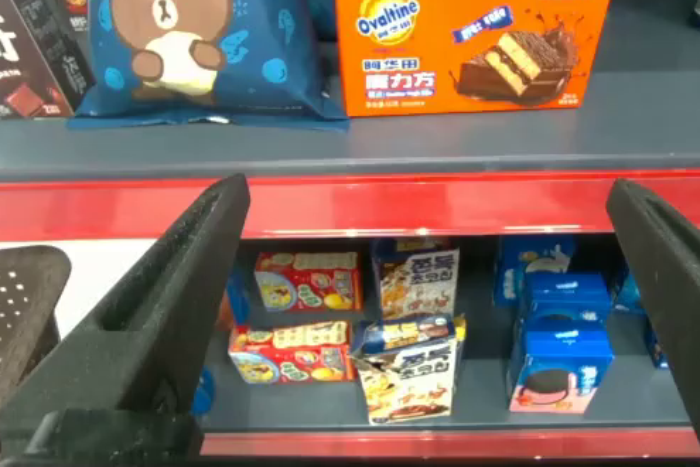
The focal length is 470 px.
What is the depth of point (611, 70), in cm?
39.0
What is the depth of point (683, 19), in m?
0.461
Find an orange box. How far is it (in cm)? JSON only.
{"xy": [474, 36], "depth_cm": 30.5}
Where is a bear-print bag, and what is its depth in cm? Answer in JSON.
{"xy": [194, 29], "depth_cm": 28.8}
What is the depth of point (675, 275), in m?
0.096
